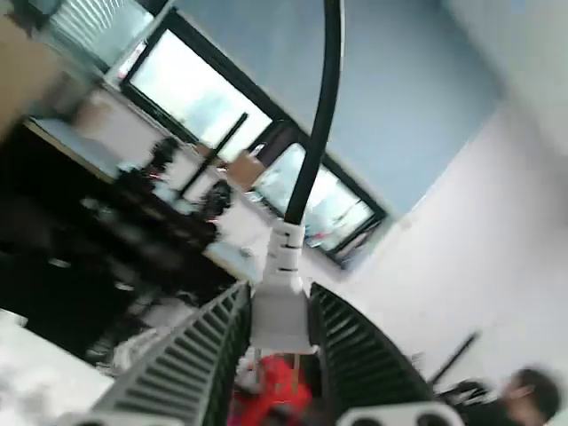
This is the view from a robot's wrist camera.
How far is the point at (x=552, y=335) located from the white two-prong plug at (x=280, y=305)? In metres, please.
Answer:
2.74
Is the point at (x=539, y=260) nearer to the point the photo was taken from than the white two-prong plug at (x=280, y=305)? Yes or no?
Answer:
No
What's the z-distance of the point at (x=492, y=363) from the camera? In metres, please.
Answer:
2.25
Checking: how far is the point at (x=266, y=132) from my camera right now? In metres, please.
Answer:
1.91
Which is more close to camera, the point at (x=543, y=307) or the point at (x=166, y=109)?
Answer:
point at (x=166, y=109)
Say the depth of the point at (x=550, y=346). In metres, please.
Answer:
2.27
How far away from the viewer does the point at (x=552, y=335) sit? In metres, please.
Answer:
2.26
